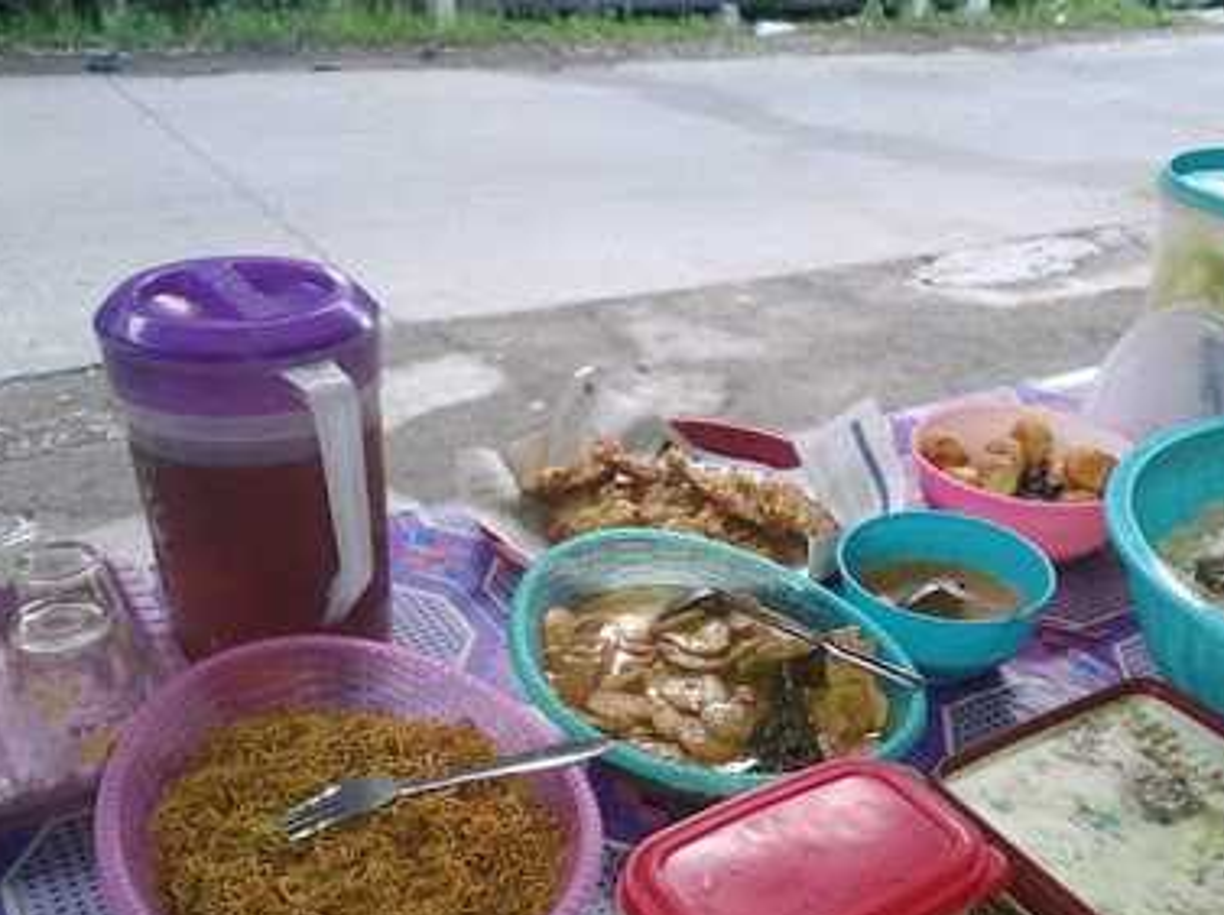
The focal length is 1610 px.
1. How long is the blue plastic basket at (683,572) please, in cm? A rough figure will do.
25 cm
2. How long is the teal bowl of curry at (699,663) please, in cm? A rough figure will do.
24 cm
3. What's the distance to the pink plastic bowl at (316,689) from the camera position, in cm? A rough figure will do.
84 cm
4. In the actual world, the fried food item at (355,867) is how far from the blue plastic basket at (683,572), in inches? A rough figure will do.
12 in
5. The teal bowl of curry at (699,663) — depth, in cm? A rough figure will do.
91 cm
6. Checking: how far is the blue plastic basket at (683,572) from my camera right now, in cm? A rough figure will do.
98 cm
